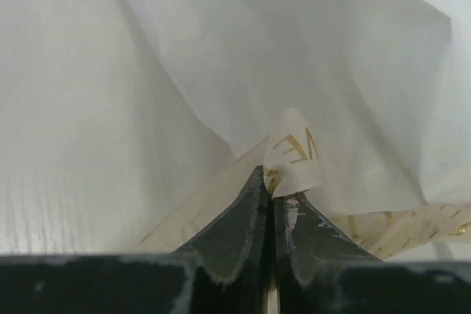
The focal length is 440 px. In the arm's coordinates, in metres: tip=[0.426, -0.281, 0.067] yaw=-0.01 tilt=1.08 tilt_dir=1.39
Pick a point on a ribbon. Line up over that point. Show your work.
Ribbon: at (297, 150)
Going straight down, the gripper lands at: (237, 181)
Error right in the image ~ 0.000 m
Error up in the image ~ 0.006 m
Image right, in the arm's axes = (cos(yaw), sin(yaw)) = (cos(-0.01), sin(-0.01)) = (1.000, -0.010)
Image up, in the arm's axes = (-sin(yaw), cos(yaw)) = (0.010, 1.000)
Move = error right * image right + error up * image up = 0.000 * (1.000, -0.010) + 0.006 * (0.010, 1.000) = (0.000, 0.006) m
Target = tip + move = (0.426, -0.281) + (0.000, 0.006) = (0.426, -0.275) m
Distance to move = sqrt(0.000**2 + 0.006**2) = 0.006 m
Lined up before the move (within 0.02 m)? 0.006 < 0.02, so yes
